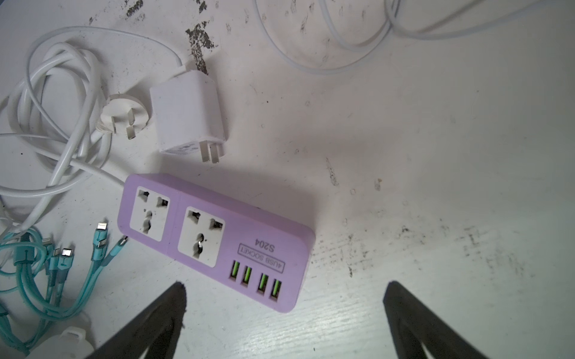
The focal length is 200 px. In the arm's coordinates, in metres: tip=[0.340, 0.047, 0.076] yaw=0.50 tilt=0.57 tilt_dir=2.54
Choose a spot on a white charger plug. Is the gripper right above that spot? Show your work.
White charger plug: pixel (188, 111)
Going straight down, the gripper lands at: (299, 263)
Gap right in the picture ≈ -0.086 m
Gap up in the picture ≈ 0.098 m
Picture right, in the arm's axes = (cos(yaw), sin(yaw)) = (cos(0.50), sin(0.50)) = (0.878, 0.479)
Picture up, in the arm's axes = (-sin(yaw), cos(yaw)) = (-0.479, 0.878)
Move = gap right × picture right + gap up × picture up = -0.086 × (0.878, 0.479) + 0.098 × (-0.479, 0.878) = (-0.122, 0.045) m
Target = tip + move = (0.340, 0.047) + (-0.122, 0.045) = (0.218, 0.092) m
Distance to move = √((-0.122)² + 0.045²) = 0.130 m
Lined up (within 0.02 m)? 0.130 ≥ 0.02, so no
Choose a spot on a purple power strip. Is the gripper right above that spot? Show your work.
Purple power strip: pixel (214, 239)
Going straight down, the gripper lands at: (299, 263)
Gap right in the picture ≈ -0.062 m
Gap up in the picture ≈ 0.010 m
Picture right, in the arm's axes = (cos(yaw), sin(yaw)) = (cos(0.50), sin(0.50)) = (0.878, 0.479)
Picture up, in the arm's axes = (-sin(yaw), cos(yaw)) = (-0.479, 0.878)
Move = gap right × picture right + gap up × picture up = -0.062 × (0.878, 0.479) + 0.010 × (-0.479, 0.878) = (-0.059, -0.021) m
Target = tip + move = (0.340, 0.047) + (-0.059, -0.021) = (0.281, 0.026) m
Distance to move = √((-0.059)² + (-0.021)²) = 0.063 m
Lined up (within 0.02 m)? 0.063 ≥ 0.02, so no
